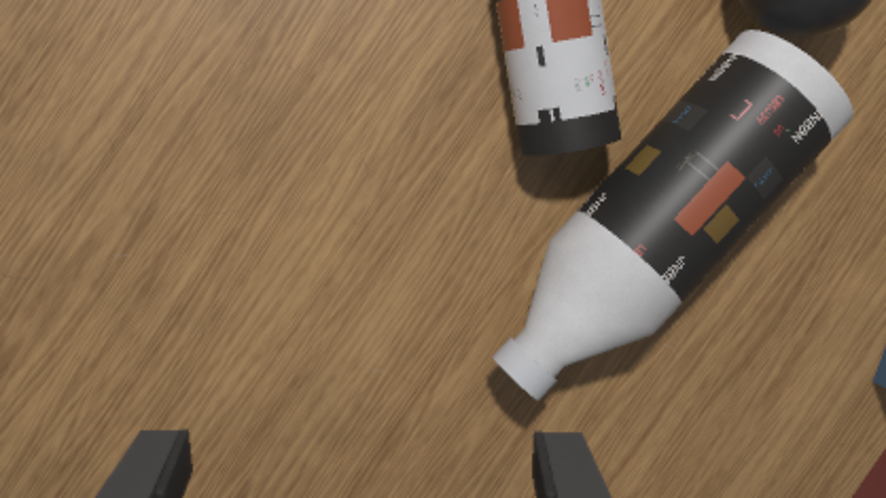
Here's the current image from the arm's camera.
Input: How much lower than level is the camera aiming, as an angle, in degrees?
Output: 77
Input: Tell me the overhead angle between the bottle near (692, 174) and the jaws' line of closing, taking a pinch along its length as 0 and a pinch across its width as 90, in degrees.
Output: 47
